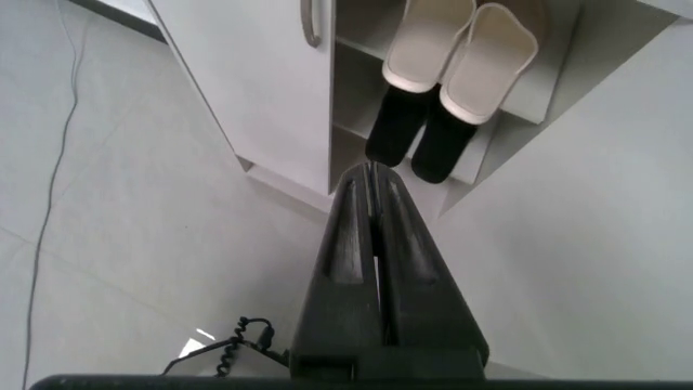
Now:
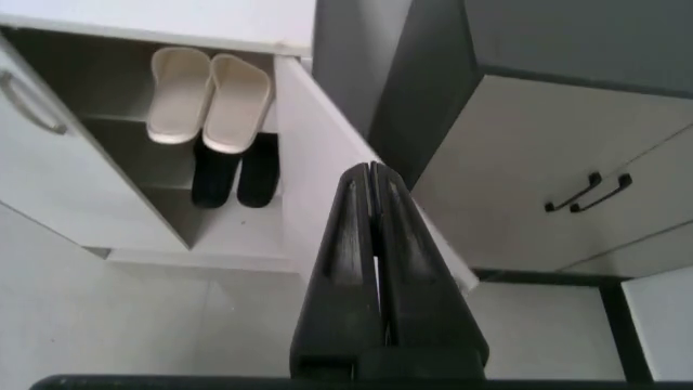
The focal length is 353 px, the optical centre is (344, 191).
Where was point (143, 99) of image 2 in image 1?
[382, 31]
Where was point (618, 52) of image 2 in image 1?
out of view
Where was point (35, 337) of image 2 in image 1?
[176, 219]
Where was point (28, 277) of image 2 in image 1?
[184, 165]
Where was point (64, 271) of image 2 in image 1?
[212, 170]
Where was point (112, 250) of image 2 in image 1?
[254, 166]
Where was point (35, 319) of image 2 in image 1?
[180, 203]
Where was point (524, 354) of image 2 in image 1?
out of view
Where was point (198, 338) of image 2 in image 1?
[305, 278]
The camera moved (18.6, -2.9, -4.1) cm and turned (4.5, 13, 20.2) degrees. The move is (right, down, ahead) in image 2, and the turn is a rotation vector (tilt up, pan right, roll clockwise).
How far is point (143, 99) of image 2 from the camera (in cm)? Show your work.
In image 1: (382, 31)
Lens distortion: small
With the camera's turn undone = (382, 31) rotated by (-4.5, -13, -20.2) degrees = (251, 71)
Shift in x = 251 - 143 = 108 px
Pixels from centre = 251 - 344 = -93 px
Depth = (focal length × move right - pixels from centre × move ahead) / shift = (353 × 18.6 - (-93) × (-4.1)) / 108 = (6565.8 - 381.3) / 108 = 6184.5 / 108 = 57.3 cm
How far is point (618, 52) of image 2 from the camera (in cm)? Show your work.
In image 1: out of view, so can't triangulate
Depth by eye ≈ 43.9 cm
